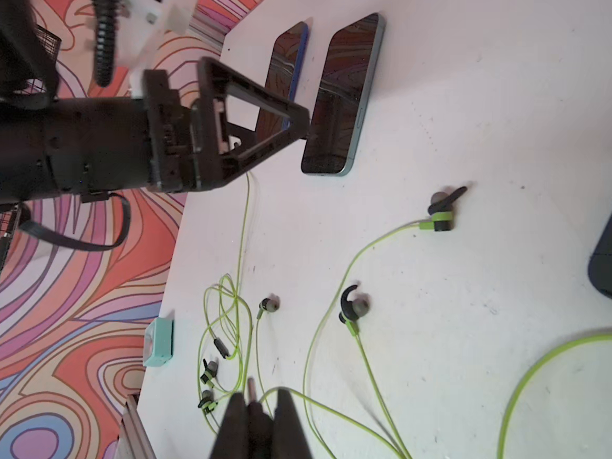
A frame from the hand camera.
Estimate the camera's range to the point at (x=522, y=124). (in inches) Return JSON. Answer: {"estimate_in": 8.9}
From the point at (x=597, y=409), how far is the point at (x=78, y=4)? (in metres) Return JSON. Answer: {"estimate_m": 0.838}
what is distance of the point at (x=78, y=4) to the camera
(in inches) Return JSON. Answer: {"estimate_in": 23.4}
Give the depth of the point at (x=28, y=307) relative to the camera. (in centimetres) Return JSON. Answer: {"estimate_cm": 56.9}
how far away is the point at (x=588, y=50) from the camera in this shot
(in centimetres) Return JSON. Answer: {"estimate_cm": 20.8}
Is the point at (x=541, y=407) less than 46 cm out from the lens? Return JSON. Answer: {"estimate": true}
